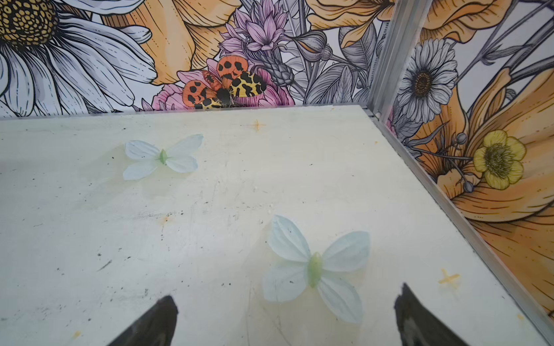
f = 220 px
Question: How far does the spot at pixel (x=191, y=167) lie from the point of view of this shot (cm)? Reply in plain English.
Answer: Somewhere near 29.5 cm.

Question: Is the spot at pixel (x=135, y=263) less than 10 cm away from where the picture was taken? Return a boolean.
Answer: false

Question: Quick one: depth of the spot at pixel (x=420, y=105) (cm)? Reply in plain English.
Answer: I'd estimate 36.4 cm.

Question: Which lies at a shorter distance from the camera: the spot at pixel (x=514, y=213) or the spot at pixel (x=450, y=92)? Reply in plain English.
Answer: I'd say the spot at pixel (x=514, y=213).

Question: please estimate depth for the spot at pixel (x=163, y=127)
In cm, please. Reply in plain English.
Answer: 35.8 cm or so.

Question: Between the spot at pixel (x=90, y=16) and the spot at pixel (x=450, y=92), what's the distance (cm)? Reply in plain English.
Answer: I get 51.6 cm.

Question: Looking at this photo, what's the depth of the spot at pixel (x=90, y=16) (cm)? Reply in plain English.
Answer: That's 33.0 cm.

